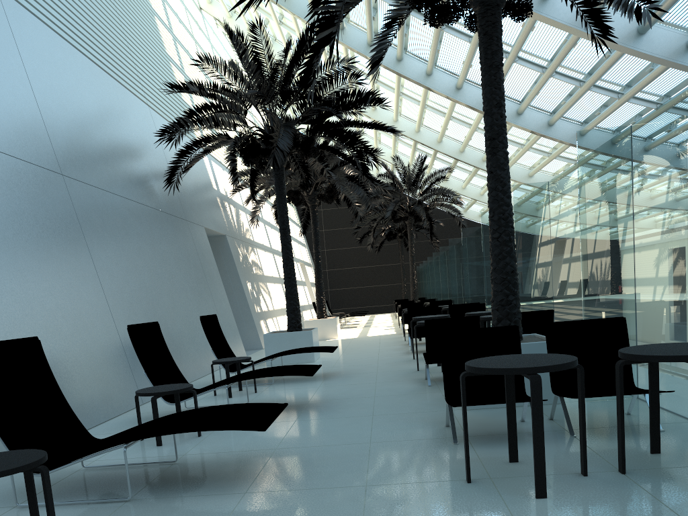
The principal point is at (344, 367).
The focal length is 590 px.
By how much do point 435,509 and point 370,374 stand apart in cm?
598

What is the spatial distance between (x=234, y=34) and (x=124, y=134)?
2.65 meters

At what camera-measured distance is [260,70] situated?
431 inches

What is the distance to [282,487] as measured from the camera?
4027mm

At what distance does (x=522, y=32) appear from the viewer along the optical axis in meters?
12.6

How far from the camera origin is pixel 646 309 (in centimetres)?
554

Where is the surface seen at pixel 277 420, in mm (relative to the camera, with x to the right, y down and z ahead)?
(-716, 576, 6336)

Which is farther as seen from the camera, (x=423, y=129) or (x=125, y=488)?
(x=423, y=129)

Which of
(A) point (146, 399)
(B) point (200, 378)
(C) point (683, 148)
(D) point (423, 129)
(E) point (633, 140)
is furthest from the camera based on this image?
(D) point (423, 129)

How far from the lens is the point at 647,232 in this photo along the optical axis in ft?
17.7

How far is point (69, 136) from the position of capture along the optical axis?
8.45 metres

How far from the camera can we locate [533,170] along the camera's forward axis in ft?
73.2

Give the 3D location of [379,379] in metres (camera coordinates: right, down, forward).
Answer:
(0.53, 0.18, 8.73)

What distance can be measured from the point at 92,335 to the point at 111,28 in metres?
7.87

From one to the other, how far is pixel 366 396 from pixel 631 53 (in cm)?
908

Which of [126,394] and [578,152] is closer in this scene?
[578,152]

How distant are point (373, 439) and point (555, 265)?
4707mm

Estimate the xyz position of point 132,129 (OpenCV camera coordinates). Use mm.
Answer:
(-4035, -4538, 11185)

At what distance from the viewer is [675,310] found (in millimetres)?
4990

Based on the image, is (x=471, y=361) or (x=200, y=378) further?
(x=200, y=378)

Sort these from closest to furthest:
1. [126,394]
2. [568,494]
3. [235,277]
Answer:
[568,494] → [126,394] → [235,277]

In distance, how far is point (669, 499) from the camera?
3.24 meters

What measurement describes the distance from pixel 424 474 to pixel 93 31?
10871 mm
